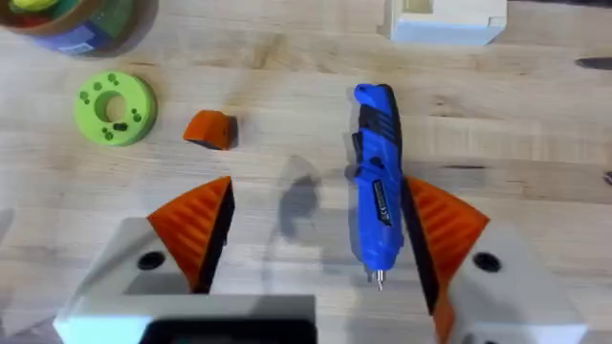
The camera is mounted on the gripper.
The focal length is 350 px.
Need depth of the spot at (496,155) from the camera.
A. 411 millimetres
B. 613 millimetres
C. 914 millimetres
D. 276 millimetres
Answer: A
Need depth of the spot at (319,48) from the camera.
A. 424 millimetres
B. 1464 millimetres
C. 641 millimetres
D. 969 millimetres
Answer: A
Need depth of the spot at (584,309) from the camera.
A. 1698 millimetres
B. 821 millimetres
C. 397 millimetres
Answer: C
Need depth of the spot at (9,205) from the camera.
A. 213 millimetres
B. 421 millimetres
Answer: B
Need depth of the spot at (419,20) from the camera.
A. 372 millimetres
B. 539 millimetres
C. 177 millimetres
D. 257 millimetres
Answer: A
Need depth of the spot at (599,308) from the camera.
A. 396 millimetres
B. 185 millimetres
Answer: A
